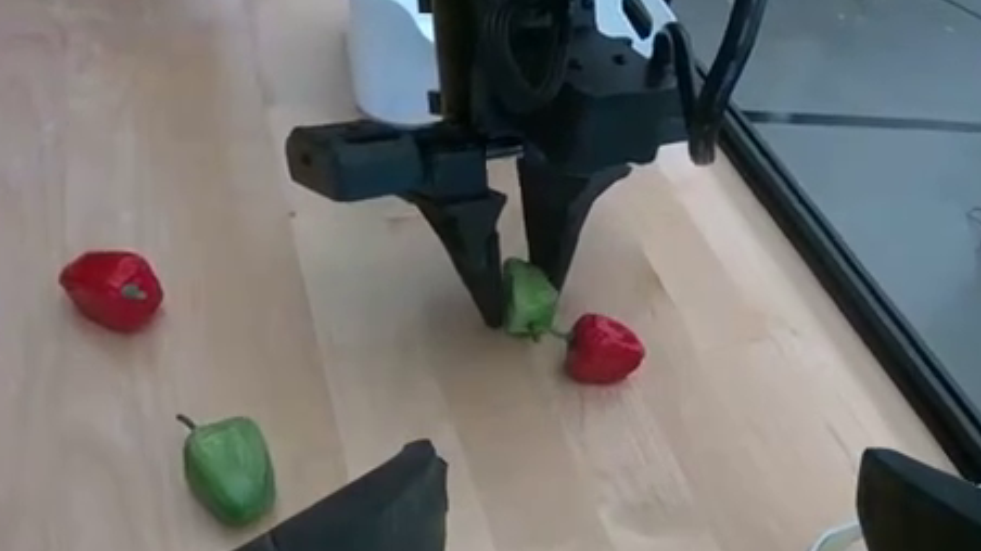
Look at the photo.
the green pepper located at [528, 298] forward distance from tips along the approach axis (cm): 22.7
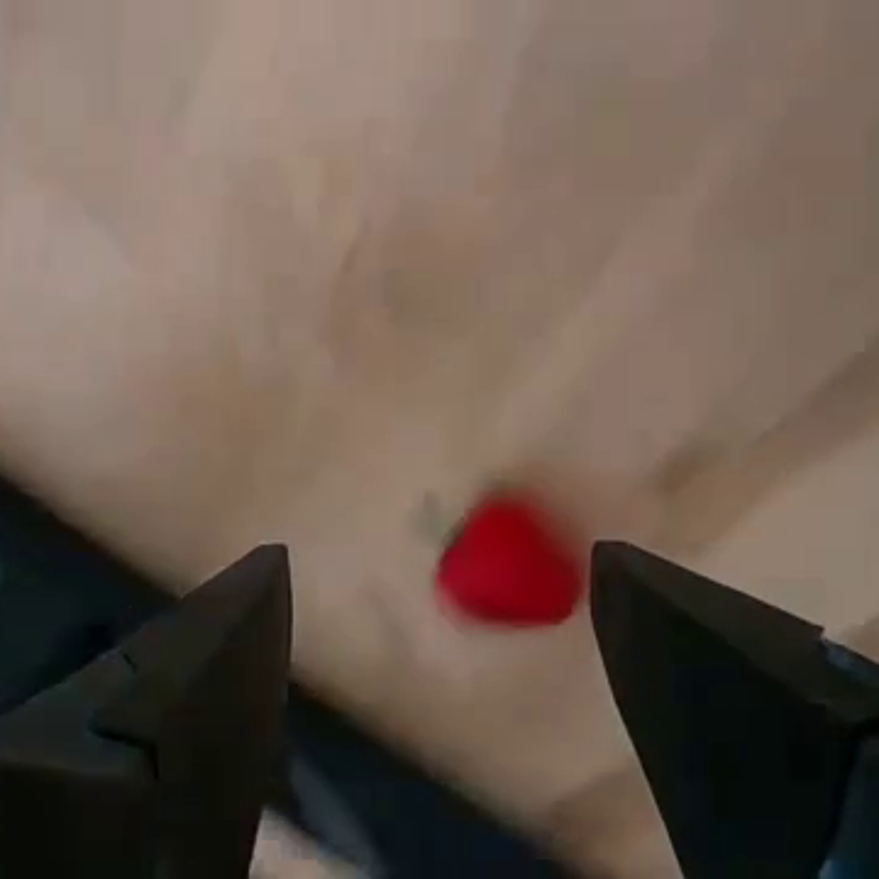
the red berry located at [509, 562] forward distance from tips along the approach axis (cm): 7.1
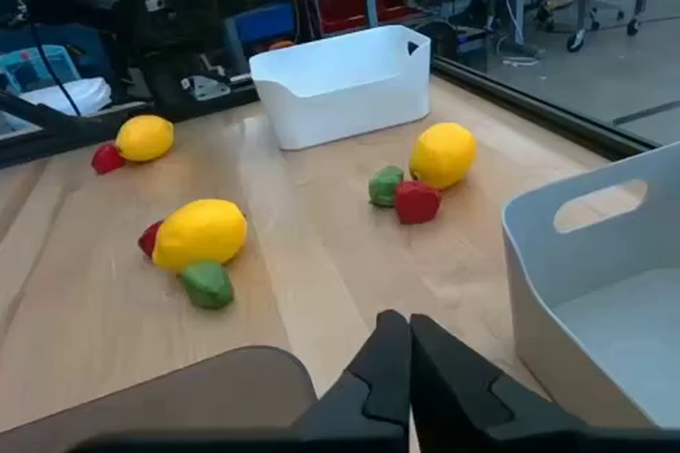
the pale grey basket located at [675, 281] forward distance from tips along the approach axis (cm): 14.0
